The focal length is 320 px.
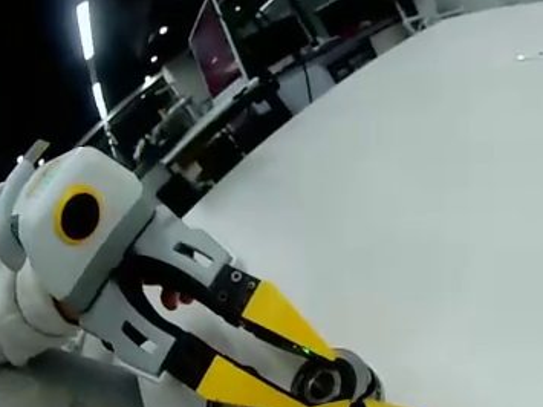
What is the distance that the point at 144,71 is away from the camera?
159.08 inches

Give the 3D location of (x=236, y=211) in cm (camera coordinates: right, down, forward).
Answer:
(-4.7, 1.1, 42.9)

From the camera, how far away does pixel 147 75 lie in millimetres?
4077

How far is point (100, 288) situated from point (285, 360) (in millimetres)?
116

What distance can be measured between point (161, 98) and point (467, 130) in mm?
4319

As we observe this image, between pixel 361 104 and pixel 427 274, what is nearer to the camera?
pixel 427 274

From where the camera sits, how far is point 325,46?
2.281 m

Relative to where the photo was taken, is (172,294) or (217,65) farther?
(217,65)

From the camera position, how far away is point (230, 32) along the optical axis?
61.2 centimetres

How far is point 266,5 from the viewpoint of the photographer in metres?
3.551

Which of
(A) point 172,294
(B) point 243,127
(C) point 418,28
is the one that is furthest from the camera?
(B) point 243,127

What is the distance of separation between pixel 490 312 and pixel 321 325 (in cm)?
9.8

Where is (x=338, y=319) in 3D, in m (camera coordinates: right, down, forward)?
(0.038, 0.067, 0.177)

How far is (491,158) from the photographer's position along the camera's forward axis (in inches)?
7.77

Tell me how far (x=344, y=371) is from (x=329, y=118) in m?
0.458

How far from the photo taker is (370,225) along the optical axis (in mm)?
227

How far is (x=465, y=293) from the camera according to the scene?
0.134 meters

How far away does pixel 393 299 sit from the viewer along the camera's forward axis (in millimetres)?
162

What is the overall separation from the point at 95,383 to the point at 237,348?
0.186m

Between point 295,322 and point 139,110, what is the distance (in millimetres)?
4409

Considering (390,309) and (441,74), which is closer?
(390,309)

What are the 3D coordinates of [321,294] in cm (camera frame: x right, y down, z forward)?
(3.2, 5.9, 20.4)

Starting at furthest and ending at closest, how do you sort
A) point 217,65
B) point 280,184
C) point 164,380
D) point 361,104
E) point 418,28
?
point 418,28 > point 217,65 > point 361,104 > point 280,184 > point 164,380
